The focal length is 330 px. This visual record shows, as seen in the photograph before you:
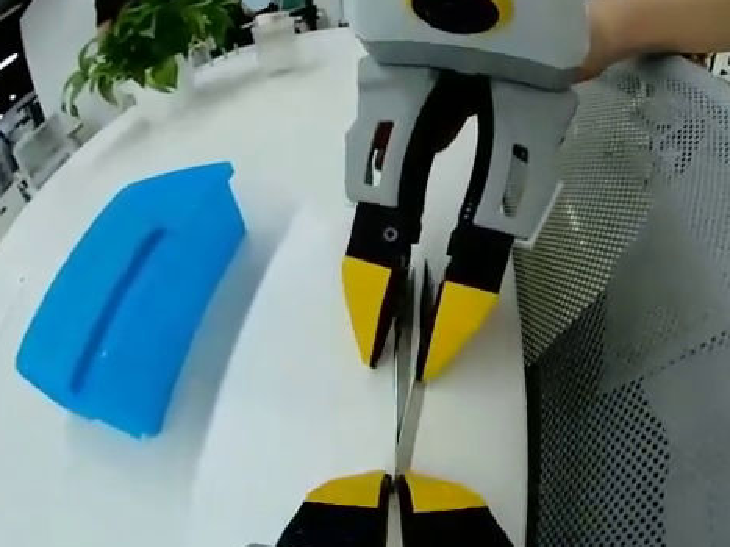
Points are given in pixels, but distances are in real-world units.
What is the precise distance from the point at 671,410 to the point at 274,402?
19.0 centimetres

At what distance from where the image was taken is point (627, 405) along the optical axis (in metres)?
0.12

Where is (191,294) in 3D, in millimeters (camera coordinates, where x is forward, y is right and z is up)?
(169, -99, -9)

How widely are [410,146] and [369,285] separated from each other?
56 millimetres

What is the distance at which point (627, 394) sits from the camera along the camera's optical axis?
12.0 centimetres

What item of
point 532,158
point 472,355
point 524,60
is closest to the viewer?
point 524,60

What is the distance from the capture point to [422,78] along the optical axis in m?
0.11

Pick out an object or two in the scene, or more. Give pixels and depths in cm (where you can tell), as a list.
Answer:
- blue container (128, 297): 19.8 cm
- green plant (153, 39)

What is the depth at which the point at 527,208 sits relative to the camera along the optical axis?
0.347ft

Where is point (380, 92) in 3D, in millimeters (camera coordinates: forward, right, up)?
(116, 4, 71)

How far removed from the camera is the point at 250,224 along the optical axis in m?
0.23

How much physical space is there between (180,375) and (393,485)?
0.12 m

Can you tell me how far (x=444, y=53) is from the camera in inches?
3.66

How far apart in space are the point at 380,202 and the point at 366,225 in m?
0.01

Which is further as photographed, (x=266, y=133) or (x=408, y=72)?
(x=266, y=133)

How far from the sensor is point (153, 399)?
133mm

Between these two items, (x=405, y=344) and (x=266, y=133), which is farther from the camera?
(x=266, y=133)

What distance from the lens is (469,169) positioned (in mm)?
252
